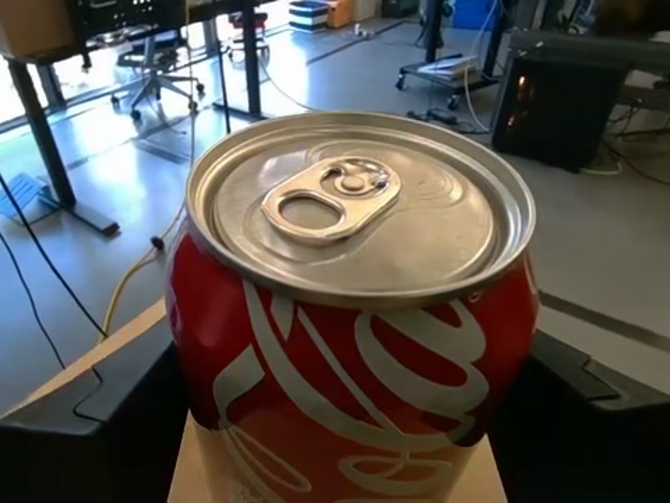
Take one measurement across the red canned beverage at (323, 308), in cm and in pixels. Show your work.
Real size: about 5.9 cm
Edges: (169, 308), (536, 308)
Size in the image = 536 - 169 = 367 px
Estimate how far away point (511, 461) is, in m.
0.08
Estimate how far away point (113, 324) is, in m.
1.68
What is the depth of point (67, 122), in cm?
327.1
